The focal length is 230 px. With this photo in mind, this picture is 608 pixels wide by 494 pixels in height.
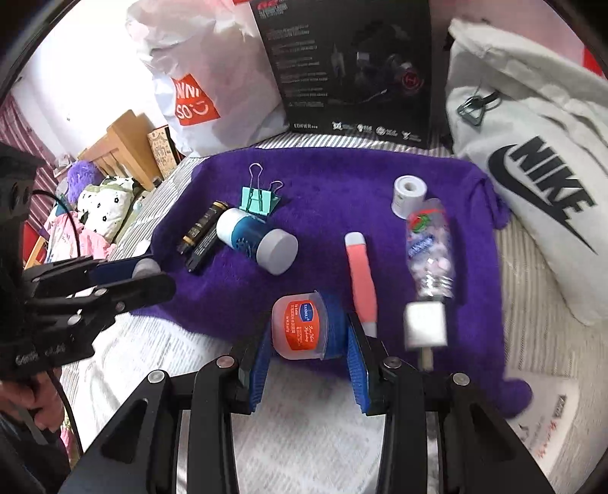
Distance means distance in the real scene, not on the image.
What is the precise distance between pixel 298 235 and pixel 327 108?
0.193 meters

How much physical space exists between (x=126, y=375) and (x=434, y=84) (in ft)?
1.557

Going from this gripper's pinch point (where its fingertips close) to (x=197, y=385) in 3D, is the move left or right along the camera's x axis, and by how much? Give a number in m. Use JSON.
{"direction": "left", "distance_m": 0.038}

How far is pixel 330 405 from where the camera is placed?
142 mm

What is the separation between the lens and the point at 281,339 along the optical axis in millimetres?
109

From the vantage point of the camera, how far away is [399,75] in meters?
0.188

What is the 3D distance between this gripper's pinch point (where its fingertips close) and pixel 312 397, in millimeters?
66

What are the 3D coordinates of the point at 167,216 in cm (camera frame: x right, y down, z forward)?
(-17.0, -5.1, 24.0)

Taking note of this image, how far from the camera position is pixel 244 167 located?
0.272 metres

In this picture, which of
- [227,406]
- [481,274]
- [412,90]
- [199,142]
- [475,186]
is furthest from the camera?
[199,142]

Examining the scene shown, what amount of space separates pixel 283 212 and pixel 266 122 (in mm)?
185

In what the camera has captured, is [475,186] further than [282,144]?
No

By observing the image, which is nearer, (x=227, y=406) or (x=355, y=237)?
(x=227, y=406)

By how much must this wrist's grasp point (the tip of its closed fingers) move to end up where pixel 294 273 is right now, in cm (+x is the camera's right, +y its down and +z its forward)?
(-1.3, -2.4, 6.9)

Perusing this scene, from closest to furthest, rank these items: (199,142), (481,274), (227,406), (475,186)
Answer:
(227,406), (481,274), (475,186), (199,142)

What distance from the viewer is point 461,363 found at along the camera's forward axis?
0.403ft

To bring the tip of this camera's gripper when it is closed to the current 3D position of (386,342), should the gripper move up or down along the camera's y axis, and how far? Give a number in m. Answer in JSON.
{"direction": "down", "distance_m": 0.023}

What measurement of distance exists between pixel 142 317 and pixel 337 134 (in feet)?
1.164

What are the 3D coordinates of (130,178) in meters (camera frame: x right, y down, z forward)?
(-0.915, -0.411, 0.884)

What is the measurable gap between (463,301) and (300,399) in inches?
5.69

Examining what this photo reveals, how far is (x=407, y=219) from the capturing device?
0.203 metres

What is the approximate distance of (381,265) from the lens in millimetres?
186

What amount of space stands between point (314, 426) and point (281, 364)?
54 mm

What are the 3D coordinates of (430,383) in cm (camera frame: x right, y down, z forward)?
(4.5, 4.6, 6.9)

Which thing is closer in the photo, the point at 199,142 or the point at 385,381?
the point at 385,381

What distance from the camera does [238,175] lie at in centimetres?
27.6

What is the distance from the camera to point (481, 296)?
0.133m
